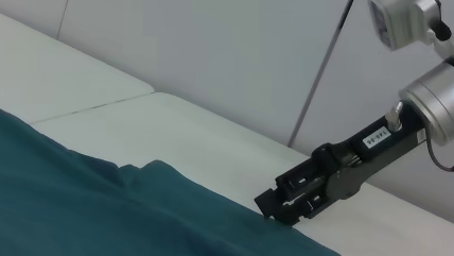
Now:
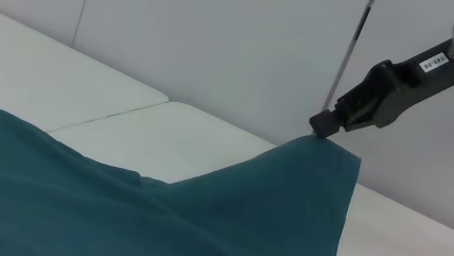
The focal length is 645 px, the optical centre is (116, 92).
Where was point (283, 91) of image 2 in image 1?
[268, 81]
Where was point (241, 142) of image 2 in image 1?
[226, 132]
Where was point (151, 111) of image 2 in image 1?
[136, 102]
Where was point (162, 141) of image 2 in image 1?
[147, 132]
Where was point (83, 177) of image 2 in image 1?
[66, 169]
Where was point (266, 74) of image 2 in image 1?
[251, 65]
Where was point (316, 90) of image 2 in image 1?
[300, 80]
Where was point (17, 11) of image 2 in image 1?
[1, 3]
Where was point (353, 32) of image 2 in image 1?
[337, 21]
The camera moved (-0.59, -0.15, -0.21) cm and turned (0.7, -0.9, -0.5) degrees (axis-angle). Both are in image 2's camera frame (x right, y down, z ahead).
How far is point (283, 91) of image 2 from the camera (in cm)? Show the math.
In image 1: (268, 81)
Lens distortion: small
Without the rotation = (268, 81) rotated by (-0.7, 0.9, 0.5) degrees = (279, 90)
Parallax in x = 279 − 283 = -4 px, too small to triangulate
Estimated depth ≈ 84.7 cm
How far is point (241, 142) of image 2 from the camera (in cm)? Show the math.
In image 1: (226, 132)
Lens distortion: small
Without the rotation = (226, 132) rotated by (-0.7, 0.9, 0.5) degrees = (236, 141)
Parallax in x = 236 − 241 = -5 px, too small to triangulate
Estimated depth ≈ 81.5 cm
